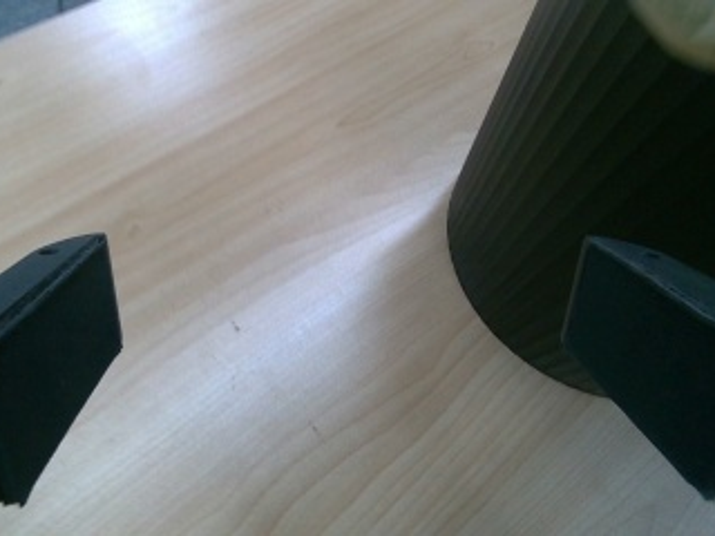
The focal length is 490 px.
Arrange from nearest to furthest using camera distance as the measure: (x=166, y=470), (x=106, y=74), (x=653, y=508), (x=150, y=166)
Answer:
(x=166, y=470)
(x=653, y=508)
(x=150, y=166)
(x=106, y=74)

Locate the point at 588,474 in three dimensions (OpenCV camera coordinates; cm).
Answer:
(12.3, 11.1, 26.9)

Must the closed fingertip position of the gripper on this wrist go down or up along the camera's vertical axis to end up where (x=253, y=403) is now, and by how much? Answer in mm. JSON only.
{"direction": "down", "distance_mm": 78}

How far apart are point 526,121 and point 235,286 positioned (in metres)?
0.177

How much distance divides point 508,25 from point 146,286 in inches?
13.86

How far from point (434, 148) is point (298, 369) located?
18.3 centimetres

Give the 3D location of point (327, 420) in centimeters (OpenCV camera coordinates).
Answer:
(-1.7, 8.3, 26.1)

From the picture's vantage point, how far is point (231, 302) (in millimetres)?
281

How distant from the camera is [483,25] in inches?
15.99

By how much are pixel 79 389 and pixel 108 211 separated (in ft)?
0.832

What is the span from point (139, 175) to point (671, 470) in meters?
0.358

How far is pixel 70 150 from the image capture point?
1.015ft

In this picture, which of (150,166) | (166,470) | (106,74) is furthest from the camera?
(106,74)

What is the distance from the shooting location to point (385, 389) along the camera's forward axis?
0.894ft

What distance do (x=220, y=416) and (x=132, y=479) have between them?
0.052 metres

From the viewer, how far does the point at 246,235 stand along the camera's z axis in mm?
300

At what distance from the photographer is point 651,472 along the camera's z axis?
0.275 m

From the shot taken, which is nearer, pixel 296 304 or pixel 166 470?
pixel 166 470

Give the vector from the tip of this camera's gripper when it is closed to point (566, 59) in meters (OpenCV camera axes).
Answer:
(0.079, -0.070, 0.071)

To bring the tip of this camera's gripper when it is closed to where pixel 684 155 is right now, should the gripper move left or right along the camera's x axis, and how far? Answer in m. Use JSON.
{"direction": "right", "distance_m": 0.101}

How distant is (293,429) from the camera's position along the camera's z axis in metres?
0.257

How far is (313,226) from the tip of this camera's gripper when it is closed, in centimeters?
20.4

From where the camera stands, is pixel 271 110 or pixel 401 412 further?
pixel 271 110

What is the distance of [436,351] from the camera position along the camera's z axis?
11.24 inches

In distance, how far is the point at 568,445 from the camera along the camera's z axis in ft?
0.899

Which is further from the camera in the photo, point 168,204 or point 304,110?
point 304,110

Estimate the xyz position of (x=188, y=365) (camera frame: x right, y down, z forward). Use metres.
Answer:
(-0.094, 0.054, 0.263)
